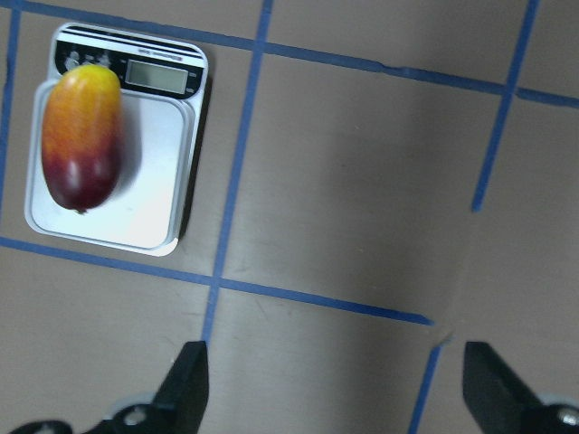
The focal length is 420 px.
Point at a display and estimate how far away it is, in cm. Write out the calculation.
Location: (155, 76)
Opposite edges: (127, 70), (186, 83)
Size in the image = √((186 − 127)² + (83 − 70)²) = 60 px
Physical size ≈ 5.6 cm
Distance = focal length × physical size ÷ size in the image = 420 × 5.6 ÷ 60 = 39.2 cm
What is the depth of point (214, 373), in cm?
44.8
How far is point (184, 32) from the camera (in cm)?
39.7
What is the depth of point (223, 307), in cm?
43.7
